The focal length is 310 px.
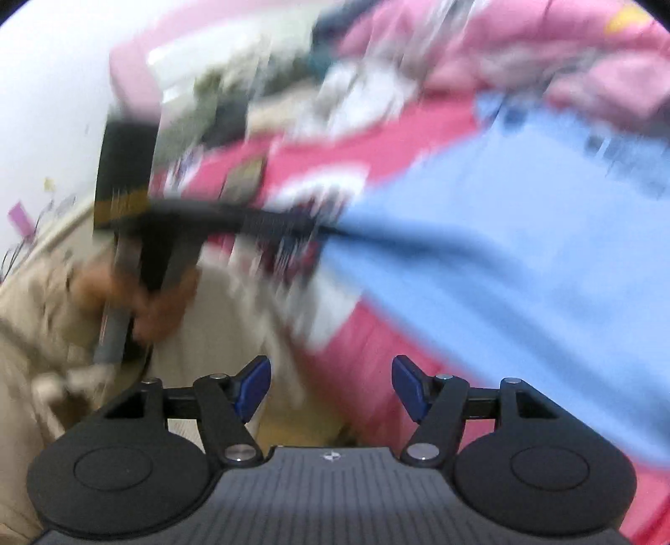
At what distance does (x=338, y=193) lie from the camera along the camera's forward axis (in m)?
0.327

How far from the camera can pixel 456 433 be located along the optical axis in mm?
64

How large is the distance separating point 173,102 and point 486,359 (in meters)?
1.217

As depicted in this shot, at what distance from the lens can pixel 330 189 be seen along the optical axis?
340mm

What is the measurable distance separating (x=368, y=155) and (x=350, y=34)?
419mm

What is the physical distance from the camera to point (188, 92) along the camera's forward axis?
35.60 inches

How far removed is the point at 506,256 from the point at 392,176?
0.579ft

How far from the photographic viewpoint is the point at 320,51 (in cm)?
59.9

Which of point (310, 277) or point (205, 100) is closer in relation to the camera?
point (310, 277)

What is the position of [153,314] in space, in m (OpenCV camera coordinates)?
(-0.132, 0.020, 0.205)

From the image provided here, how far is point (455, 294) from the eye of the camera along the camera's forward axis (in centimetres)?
19.3

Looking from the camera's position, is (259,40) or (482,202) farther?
(259,40)

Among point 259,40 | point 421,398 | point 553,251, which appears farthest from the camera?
point 259,40

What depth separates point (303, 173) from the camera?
40.3cm

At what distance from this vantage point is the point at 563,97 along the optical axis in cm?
35.9

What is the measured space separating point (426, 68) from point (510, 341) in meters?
0.616

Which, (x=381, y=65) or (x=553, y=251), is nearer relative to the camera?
(x=553, y=251)

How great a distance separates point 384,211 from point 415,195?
0.037 meters

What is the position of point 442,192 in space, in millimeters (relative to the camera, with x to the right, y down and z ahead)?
(106, -90, 278)

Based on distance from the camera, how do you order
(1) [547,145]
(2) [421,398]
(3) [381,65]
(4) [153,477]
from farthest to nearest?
(3) [381,65] > (1) [547,145] > (2) [421,398] > (4) [153,477]

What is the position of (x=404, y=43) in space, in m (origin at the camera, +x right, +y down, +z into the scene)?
(0.149, -0.500, 0.489)

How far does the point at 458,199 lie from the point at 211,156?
0.615 m

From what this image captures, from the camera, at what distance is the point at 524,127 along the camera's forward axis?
354mm
